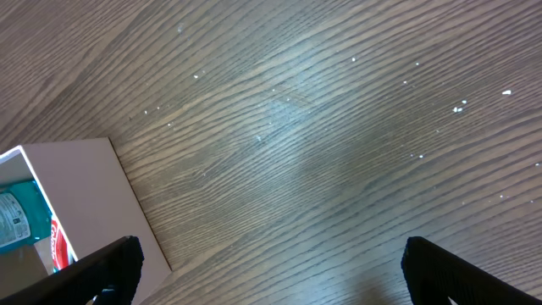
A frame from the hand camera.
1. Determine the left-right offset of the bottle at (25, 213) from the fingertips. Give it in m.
From here, 0.292 metres left.
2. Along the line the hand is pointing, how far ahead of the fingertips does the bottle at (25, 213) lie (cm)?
Around 19.2 centimetres to go.
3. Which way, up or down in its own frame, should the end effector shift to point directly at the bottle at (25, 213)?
You'd move down.
